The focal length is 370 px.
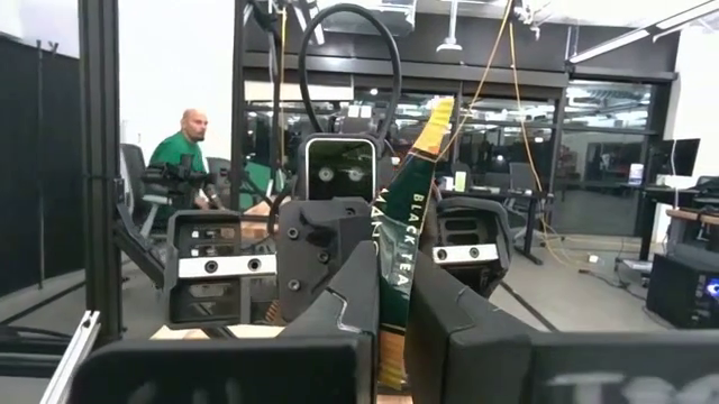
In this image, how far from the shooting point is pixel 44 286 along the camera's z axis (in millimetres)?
2596

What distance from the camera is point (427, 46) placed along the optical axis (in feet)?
12.735

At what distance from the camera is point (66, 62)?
2621 millimetres

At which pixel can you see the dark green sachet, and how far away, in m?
[407,225], 0.085 m

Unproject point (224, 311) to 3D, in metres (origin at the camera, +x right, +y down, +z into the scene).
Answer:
(-0.064, 0.053, 0.175)

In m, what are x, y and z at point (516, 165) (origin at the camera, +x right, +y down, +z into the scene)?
(1.924, -0.438, 4.426)

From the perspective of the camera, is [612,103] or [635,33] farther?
[612,103]

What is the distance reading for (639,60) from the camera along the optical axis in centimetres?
430.5

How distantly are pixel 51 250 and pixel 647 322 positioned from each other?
4518 millimetres

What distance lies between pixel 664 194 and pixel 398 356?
14.597 feet

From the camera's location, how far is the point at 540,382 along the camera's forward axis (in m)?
0.037

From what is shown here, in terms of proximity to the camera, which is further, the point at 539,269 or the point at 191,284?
the point at 539,269

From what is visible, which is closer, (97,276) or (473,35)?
(97,276)

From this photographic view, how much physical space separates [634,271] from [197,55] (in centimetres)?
479.5

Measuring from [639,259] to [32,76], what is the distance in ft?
18.786

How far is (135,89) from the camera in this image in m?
3.137

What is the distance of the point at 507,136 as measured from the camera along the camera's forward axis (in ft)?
14.506

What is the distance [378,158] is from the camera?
226 millimetres
